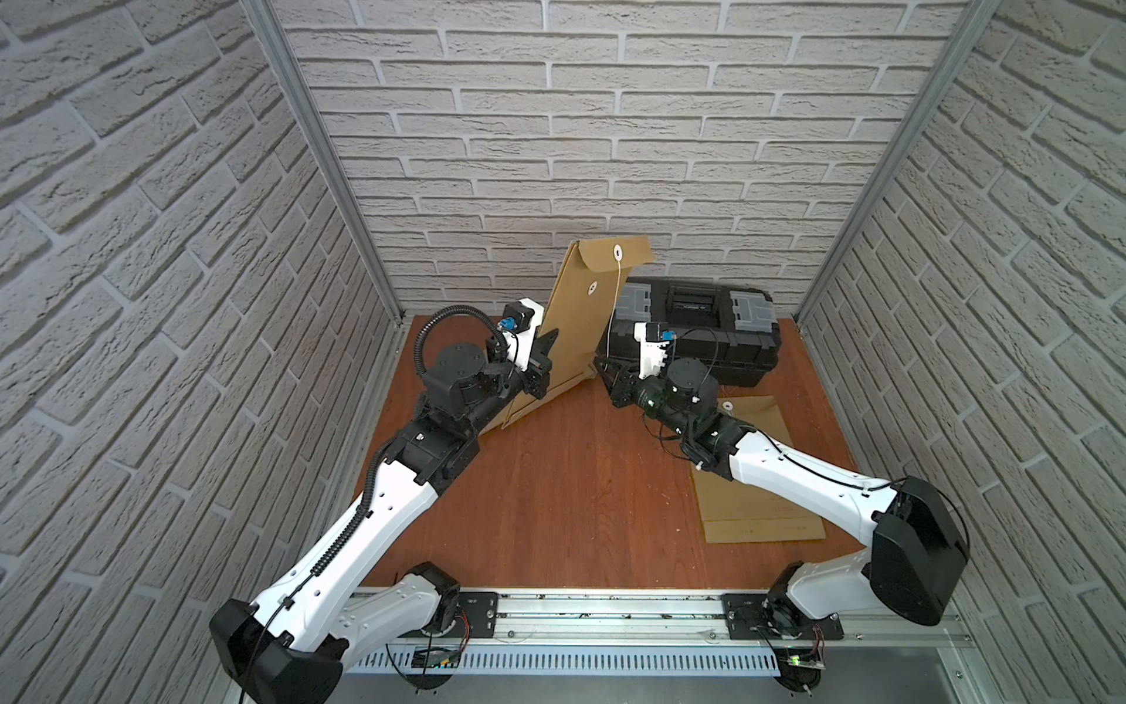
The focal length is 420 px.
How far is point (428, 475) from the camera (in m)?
0.470
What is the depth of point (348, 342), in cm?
102.5
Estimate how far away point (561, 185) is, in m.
0.974
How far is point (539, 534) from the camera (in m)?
0.851
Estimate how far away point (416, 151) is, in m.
0.910
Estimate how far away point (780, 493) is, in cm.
54.1
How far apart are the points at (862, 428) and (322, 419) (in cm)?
123.3
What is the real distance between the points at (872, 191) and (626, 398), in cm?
76.2
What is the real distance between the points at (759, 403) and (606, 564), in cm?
52.8
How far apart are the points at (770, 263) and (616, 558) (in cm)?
84.2
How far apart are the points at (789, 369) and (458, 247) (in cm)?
92.9
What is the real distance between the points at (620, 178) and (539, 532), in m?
0.782
